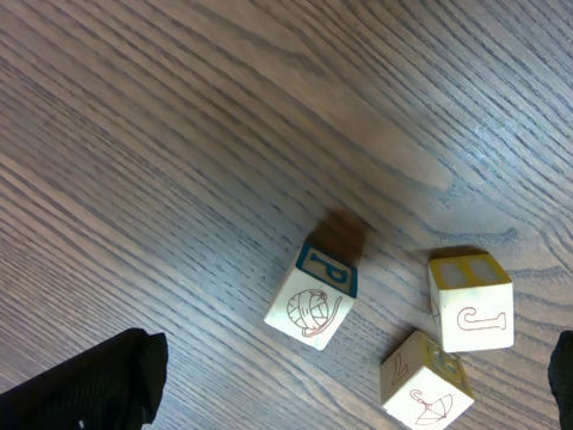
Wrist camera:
* **range to the umbrella cube at <427, 394>:** 174mm.
* **left or right the umbrella cube at <427, 394>:** Right.
* **camera depth of the small picture cube at <313, 300>:** 162mm.
